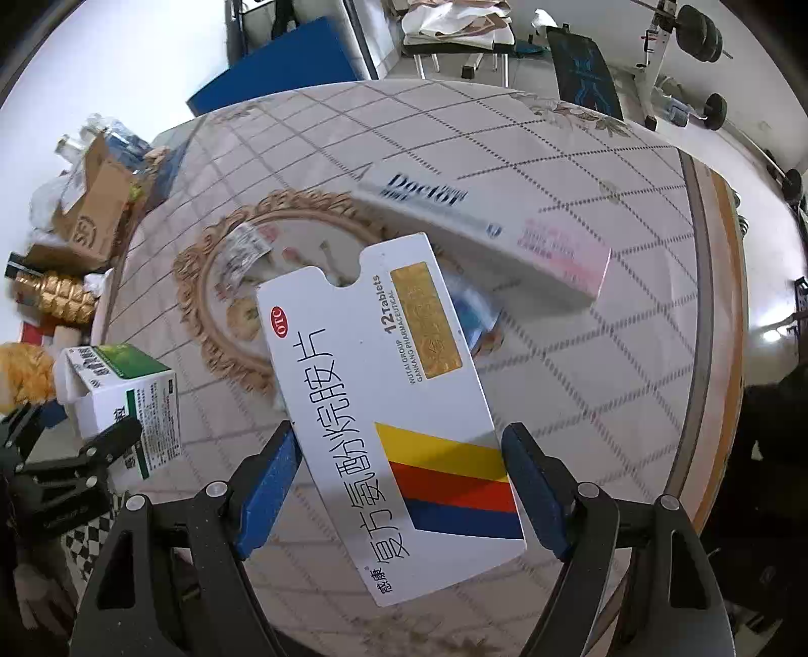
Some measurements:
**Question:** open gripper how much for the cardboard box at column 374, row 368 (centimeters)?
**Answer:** 6.9 cm.

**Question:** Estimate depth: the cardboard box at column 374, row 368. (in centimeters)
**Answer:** 10.9 cm.

